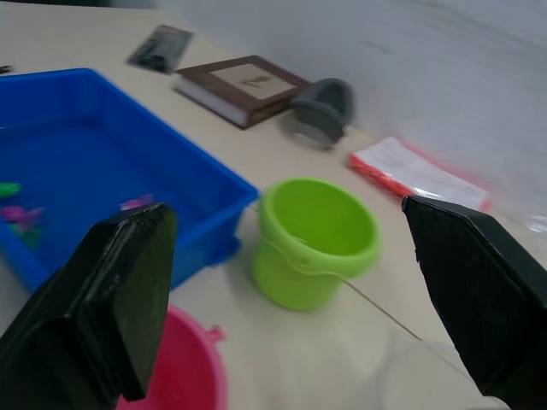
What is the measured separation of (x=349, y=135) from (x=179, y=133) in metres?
0.417

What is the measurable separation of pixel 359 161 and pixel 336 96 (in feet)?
0.617

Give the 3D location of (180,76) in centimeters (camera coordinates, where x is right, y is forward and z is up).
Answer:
(-17.1, 61.6, 22.9)

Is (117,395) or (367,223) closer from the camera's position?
(117,395)

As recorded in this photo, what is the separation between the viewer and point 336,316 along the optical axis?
1.080ft

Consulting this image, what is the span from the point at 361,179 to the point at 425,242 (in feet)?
1.618

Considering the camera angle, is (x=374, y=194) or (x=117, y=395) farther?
(x=374, y=194)

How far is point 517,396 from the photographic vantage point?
6.0cm

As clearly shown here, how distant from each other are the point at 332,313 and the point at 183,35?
80.1 cm

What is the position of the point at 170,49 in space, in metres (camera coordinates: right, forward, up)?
(-0.235, 0.762, 0.347)

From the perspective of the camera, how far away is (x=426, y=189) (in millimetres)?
562

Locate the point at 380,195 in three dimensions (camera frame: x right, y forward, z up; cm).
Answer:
(17.3, 54.4, 1.0)

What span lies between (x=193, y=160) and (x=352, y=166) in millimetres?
323

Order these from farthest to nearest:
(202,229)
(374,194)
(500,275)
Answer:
(374,194)
(202,229)
(500,275)

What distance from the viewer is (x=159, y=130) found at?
379 mm

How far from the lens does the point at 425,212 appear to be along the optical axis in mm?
87

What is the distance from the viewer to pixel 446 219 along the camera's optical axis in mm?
77

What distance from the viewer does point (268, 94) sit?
66.6 centimetres

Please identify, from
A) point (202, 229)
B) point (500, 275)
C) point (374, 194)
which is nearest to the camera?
point (500, 275)

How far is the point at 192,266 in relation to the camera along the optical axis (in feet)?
0.991

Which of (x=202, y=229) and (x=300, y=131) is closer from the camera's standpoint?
(x=202, y=229)

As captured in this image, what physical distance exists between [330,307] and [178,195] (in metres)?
0.205

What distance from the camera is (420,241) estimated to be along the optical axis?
90 mm
